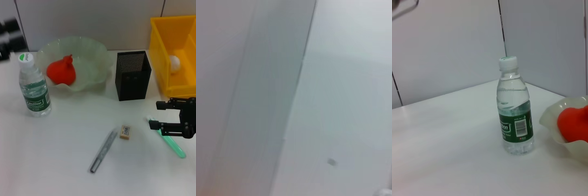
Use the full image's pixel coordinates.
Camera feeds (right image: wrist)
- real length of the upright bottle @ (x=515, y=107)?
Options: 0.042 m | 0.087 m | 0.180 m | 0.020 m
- 0.180 m
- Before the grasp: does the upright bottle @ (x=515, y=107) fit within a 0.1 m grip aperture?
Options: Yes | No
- Yes
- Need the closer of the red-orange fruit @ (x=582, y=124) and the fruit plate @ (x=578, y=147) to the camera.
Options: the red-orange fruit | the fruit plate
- the fruit plate
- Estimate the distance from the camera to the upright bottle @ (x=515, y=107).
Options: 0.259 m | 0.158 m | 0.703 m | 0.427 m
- 0.427 m
